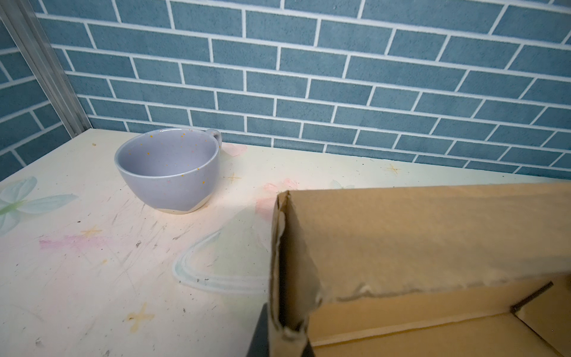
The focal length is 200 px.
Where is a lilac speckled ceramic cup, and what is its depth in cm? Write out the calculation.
Pixel: (167, 164)
Edges: (165, 212), (168, 128)
Span in pixels = sqrt((168 - 165)^2 + (212 - 128)^2) = 84 px
True span ≈ 12.3 cm
Distance from the camera = focal length * true span / span in pixels = 200 * 12.3 / 84 = 29.3 cm
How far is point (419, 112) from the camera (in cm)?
42.4
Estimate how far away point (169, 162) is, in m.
0.32
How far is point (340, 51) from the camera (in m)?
0.36
